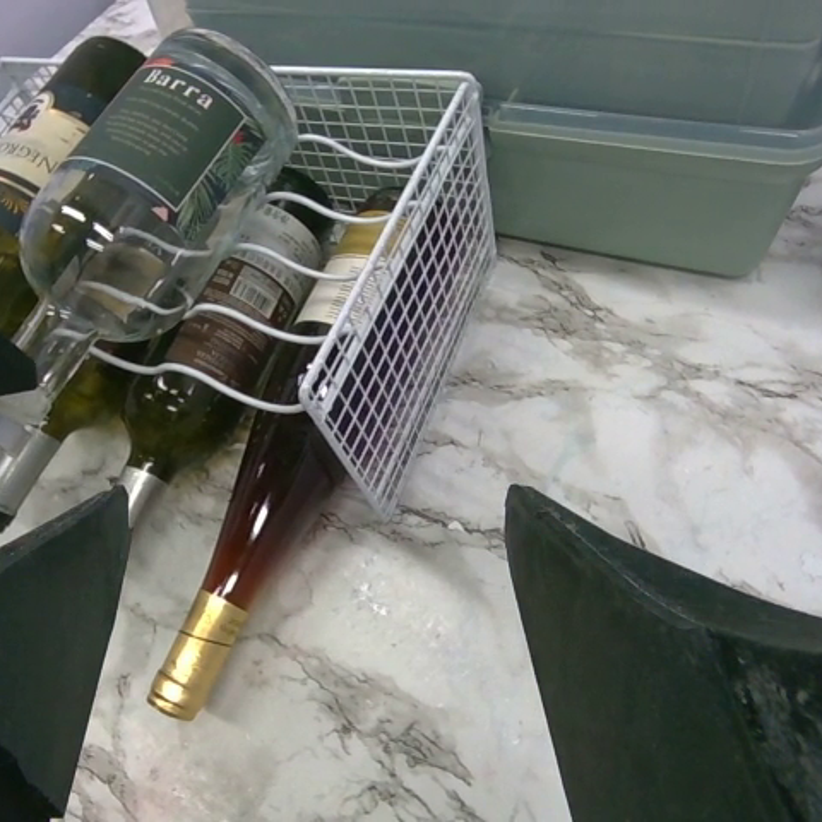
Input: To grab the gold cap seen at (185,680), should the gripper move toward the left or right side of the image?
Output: left
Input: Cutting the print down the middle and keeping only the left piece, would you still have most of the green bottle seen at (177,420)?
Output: yes
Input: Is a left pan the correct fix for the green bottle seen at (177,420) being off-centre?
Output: yes
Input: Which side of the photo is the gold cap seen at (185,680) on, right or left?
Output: left
